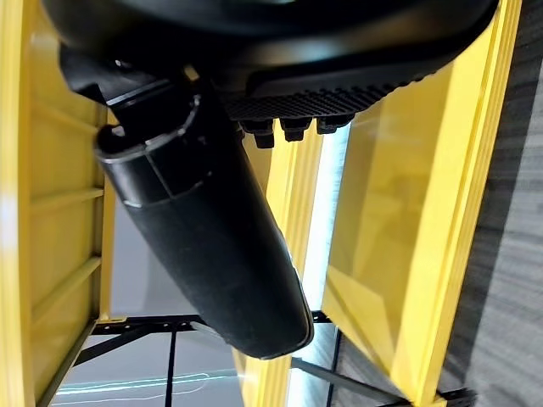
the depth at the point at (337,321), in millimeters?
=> Depth: 880 millimeters.
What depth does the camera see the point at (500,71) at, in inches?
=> Somewhere near 19.5 inches.
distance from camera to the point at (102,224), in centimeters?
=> 70.6 centimeters.
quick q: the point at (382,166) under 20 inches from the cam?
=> No
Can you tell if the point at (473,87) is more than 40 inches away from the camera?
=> No
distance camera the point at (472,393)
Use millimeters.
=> 625 millimeters, roughly.
